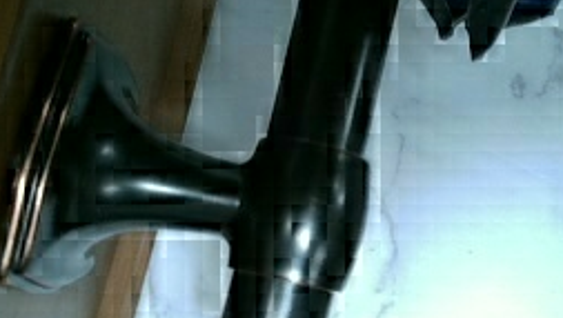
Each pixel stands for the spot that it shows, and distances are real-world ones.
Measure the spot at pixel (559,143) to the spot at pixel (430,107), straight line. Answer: 4.3 cm
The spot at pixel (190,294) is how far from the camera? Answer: 21.1 cm
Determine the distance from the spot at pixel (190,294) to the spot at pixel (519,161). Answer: 11.2 cm
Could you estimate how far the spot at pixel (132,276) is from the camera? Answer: 20.9 cm
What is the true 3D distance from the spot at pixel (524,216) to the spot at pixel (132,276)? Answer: 12.2 cm
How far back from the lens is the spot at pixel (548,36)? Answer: 22.2 cm
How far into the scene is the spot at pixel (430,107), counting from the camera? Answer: 21.9 cm
